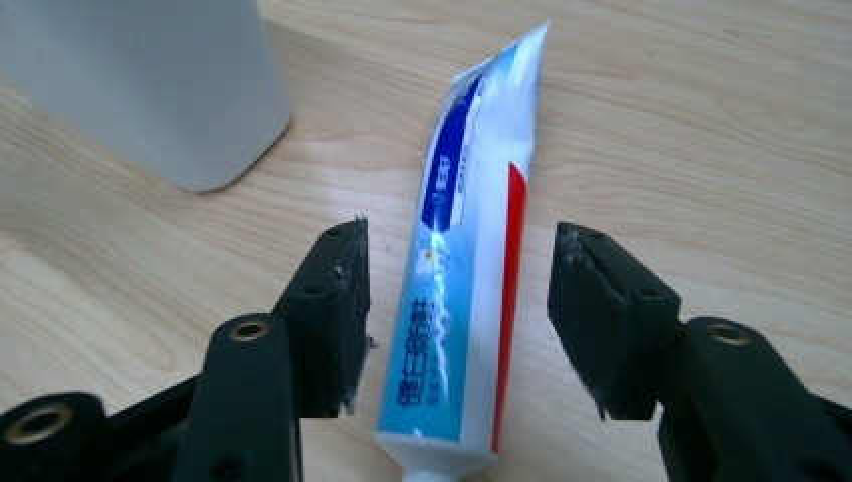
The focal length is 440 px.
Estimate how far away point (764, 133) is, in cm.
21.4
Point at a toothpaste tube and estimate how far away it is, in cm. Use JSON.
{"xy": [449, 366], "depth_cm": 12.4}
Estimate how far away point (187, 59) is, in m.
0.15
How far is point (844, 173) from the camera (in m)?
0.20
